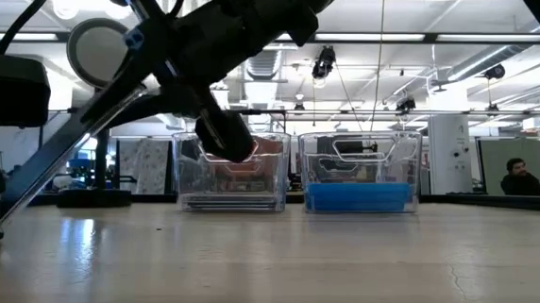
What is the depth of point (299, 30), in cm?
29.4
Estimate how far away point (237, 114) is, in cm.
25.6
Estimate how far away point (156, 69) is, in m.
0.308
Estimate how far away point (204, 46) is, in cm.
23.0
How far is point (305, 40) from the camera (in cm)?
29.9
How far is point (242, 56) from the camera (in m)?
0.260
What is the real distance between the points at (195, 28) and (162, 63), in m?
0.087
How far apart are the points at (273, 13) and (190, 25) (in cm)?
7.7
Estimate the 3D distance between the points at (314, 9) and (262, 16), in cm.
6.5
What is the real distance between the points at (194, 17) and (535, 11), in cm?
41.1
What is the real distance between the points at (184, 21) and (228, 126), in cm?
8.3
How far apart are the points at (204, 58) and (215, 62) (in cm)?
0.9
